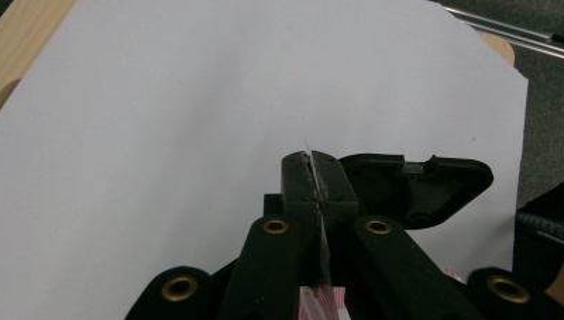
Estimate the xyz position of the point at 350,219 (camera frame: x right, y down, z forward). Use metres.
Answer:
(0.018, 0.016, 0.081)

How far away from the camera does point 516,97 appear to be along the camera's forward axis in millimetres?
311

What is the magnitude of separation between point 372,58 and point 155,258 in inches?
11.40

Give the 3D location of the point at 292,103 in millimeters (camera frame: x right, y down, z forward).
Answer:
(11, -57, 308)

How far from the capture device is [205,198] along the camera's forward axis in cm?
27.9

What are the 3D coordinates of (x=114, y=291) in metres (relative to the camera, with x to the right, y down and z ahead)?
(-0.140, 0.110, 0.254)

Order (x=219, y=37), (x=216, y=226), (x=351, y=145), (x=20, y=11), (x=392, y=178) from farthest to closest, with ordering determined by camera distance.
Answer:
(x=20, y=11)
(x=219, y=37)
(x=351, y=145)
(x=216, y=226)
(x=392, y=178)

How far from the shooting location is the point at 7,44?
13.77 inches

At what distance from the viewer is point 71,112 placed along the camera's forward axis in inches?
11.88

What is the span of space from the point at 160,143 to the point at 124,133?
3.7cm

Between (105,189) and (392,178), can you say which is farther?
(105,189)

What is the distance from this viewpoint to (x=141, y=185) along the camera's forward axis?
28.1cm

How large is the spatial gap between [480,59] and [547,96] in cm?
103.8

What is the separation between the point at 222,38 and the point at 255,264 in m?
0.32

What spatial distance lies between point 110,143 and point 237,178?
129 mm

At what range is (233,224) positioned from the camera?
0.27 m

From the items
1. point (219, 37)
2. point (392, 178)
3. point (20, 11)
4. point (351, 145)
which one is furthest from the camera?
point (20, 11)

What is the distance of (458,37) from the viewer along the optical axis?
333mm

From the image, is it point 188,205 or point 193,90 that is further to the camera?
point 193,90

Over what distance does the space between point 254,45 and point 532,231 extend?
1.048 feet

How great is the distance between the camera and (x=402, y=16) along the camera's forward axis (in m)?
0.34

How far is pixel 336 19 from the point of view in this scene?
33.9 cm

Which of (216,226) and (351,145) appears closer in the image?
(216,226)
